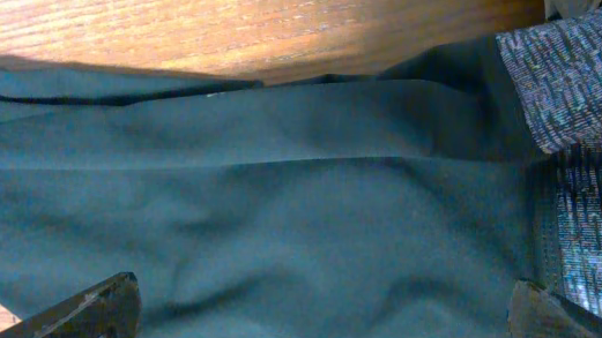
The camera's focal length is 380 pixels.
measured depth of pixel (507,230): 18.4 centimeters
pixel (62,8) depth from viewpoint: 25.6 centimeters
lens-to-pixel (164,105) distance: 23.1 centimeters
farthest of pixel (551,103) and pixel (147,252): pixel (147,252)
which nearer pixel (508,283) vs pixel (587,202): pixel (587,202)
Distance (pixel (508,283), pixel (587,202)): 7.1 centimeters
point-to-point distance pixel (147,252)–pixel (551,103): 23.2 centimeters
